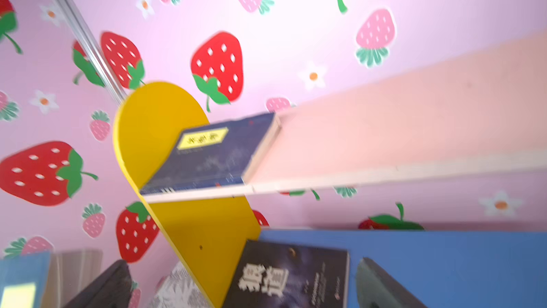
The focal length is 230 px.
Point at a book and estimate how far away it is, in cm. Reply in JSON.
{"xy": [286, 296], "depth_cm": 38.7}
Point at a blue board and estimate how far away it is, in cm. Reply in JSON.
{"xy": [495, 281], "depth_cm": 29.6}
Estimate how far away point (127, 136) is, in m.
0.332
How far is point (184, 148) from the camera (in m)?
0.366
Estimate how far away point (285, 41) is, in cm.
51.6
